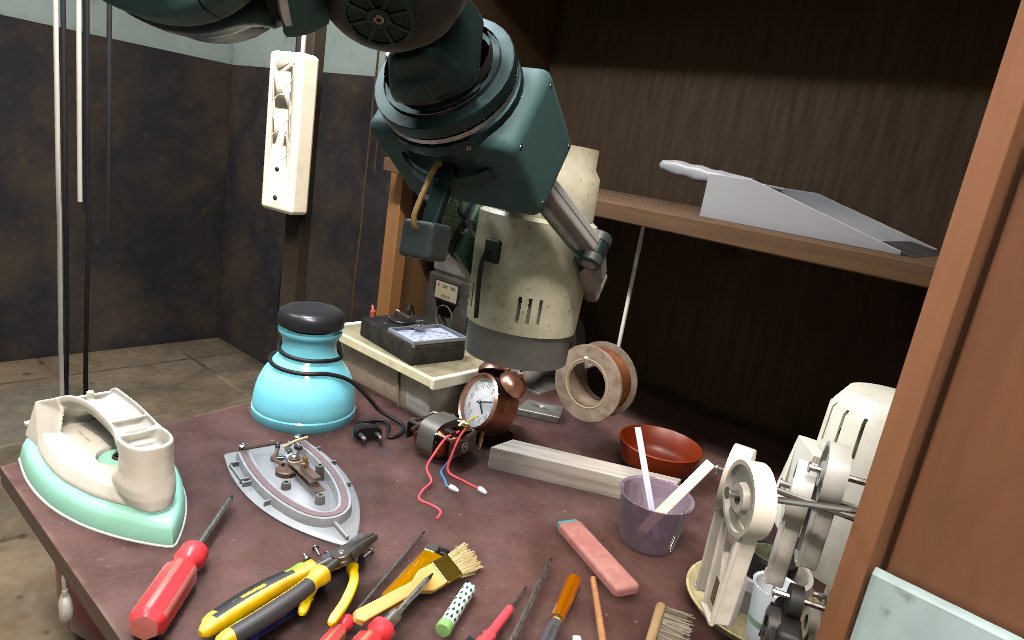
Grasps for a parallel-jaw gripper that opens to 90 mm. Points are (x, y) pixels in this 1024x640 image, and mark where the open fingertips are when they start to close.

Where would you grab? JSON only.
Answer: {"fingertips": [[603, 521], [693, 549]]}

